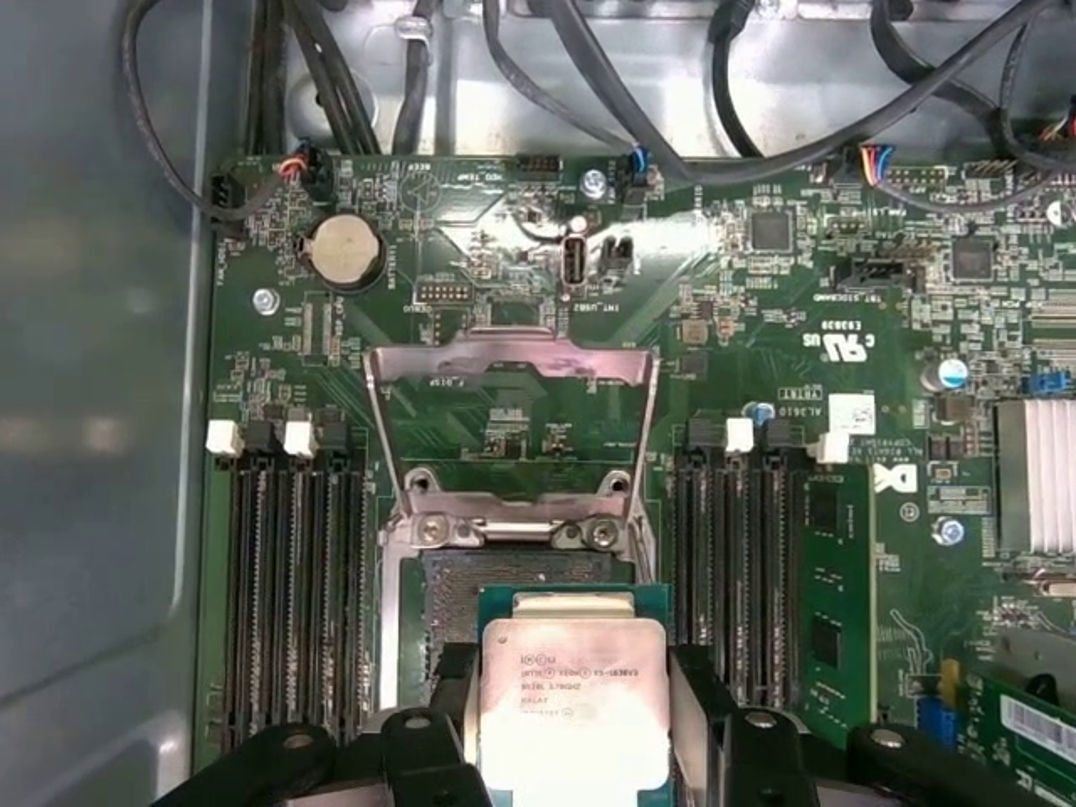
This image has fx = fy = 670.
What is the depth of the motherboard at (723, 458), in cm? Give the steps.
Real span ≈ 22.6 cm
Edge pixels: (207, 462), (1039, 456)
Apparent span = √((1039 - 207)² + (462 - 456)²) = 832 px
Distance = focal length · real span / apparent span = 670 · 22.6 / 832 = 18.2 cm
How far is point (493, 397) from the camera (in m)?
0.190
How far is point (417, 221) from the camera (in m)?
0.194
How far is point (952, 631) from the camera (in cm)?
18.4
